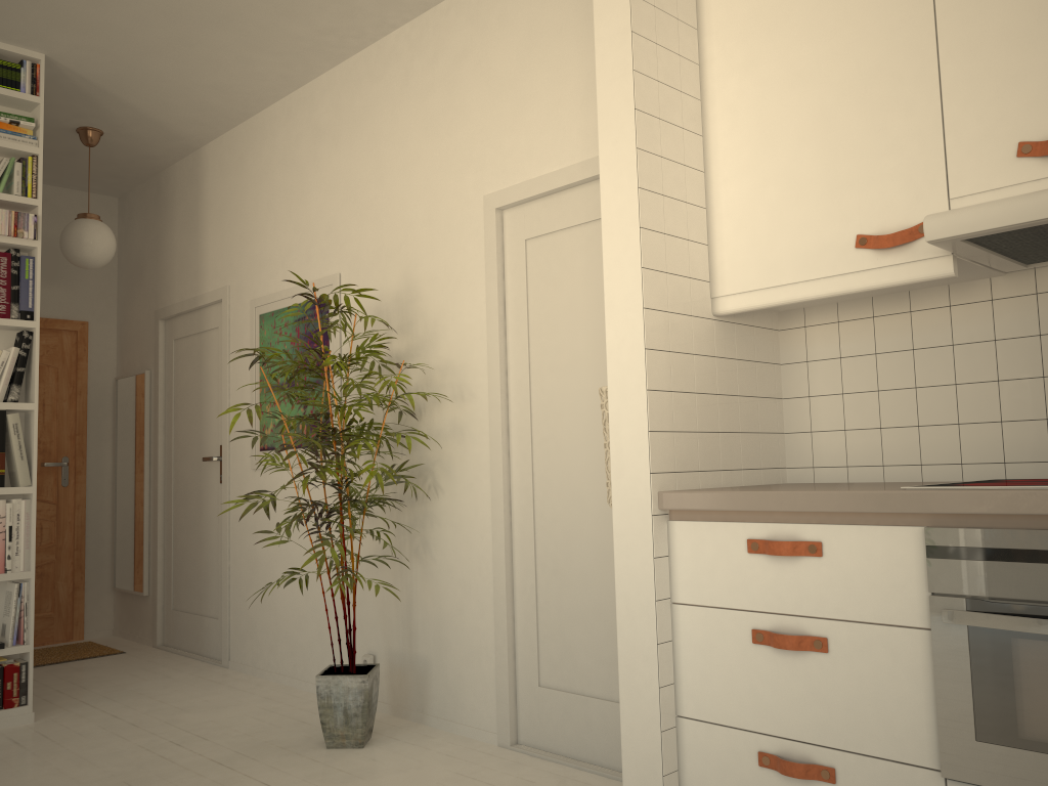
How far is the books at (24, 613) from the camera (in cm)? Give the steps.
Edges: (24, 582), (23, 644)
Real span ≈ 26.6 cm
Span in pixels = √((24 - 23)² + (644 - 582)²) = 62 px
Focal length ≈ 910 px
Depth = focal length · real span / span in pixels = 910 · 26.6 / 62 = 390.4 cm
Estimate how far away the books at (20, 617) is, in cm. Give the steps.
Edges: (20, 583), (19, 644)
Real span ≈ 26.2 cm
Span in pixels = √((20 - 19)² + (644 - 583)²) = 61 px
Depth = focal length · real span / span in pixels = 910 · 26.2 / 61 = 390.9 cm
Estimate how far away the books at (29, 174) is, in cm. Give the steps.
Edges: (30, 155), (30, 198)
Real span ≈ 19.1 cm
Span in pixels = 198 - 155 = 43 px
Depth = focal length · real span / span in pixels = 910 · 19.1 / 43 = 404.2 cm
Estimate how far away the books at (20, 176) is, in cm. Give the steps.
Edges: (21, 158), (19, 195)
Real span ≈ 16.6 cm
Span in pixels = √((21 - 19)² + (195 - 158)²) = 37 px
Depth = focal length · real span / span in pixels = 910 · 16.6 / 37 = 408.3 cm
